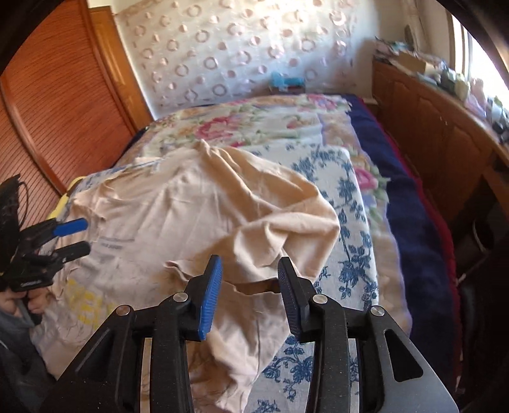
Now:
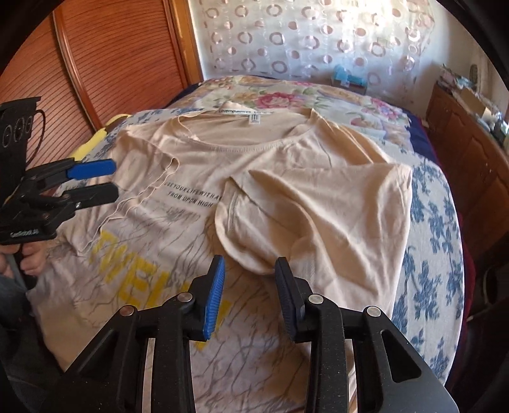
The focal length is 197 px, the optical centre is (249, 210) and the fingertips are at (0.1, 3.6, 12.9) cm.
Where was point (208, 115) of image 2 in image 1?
[125, 173]
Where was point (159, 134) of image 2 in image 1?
[96, 198]
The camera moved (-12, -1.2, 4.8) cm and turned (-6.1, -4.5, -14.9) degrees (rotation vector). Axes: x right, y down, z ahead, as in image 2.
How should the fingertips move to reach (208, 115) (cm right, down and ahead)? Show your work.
In image 1: (125, 173)
Lens distortion: too large to triangulate
Depth by eye ≈ 28.7 cm
Right of the camera ≈ -6.6 cm
Down from the camera ≈ -15.3 cm
Offset = (right, down, depth) - fingertips = (-6.6, -15.3, 28.7) - (0.1, 3.6, 12.9) = (-6.7, -18.9, 15.8) cm
Between the fingers? no
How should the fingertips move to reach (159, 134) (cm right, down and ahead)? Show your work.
In image 1: (96, 198)
Lens distortion: too large to triangulate
Depth by eye ≈ 27.7 cm
Right of the camera ≈ -14.5 cm
Down from the camera ≈ -12.2 cm
Offset = (right, down, depth) - fingertips = (-14.5, -12.2, 27.7) - (0.1, 3.6, 12.9) = (-14.6, -15.8, 14.8) cm
Between the fingers? no
